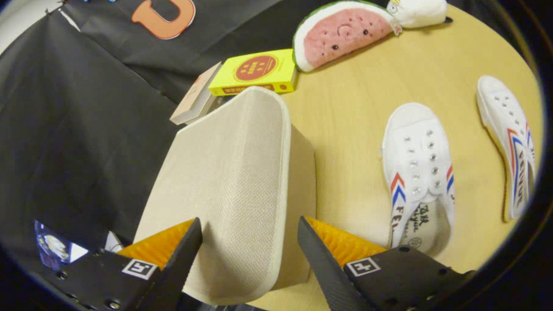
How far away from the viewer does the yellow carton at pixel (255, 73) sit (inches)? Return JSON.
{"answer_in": 19.8}
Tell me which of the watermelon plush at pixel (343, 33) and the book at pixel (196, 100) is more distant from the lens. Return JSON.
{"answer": "book"}
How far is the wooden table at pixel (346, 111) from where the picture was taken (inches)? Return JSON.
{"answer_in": 14.0}
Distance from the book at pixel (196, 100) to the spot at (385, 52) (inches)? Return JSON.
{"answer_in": 22.3}
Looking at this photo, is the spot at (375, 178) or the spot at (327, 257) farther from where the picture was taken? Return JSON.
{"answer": "spot at (375, 178)"}
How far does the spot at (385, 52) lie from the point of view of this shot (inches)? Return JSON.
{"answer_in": 14.1}
